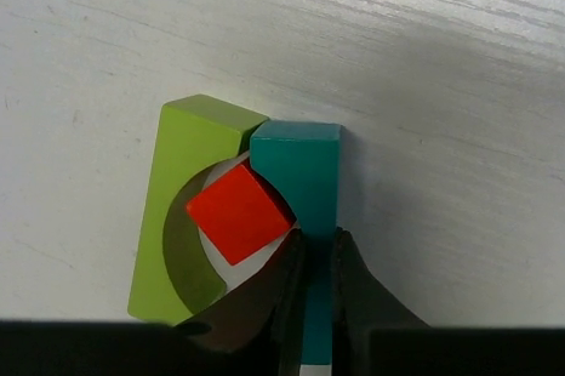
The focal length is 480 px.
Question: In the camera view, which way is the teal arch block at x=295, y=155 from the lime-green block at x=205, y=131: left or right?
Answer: right

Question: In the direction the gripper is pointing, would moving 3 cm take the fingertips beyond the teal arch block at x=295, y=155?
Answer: yes

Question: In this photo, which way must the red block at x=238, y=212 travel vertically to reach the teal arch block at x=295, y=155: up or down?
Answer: up

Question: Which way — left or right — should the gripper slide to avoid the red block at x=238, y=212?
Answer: right

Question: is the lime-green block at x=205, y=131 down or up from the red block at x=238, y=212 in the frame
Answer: up

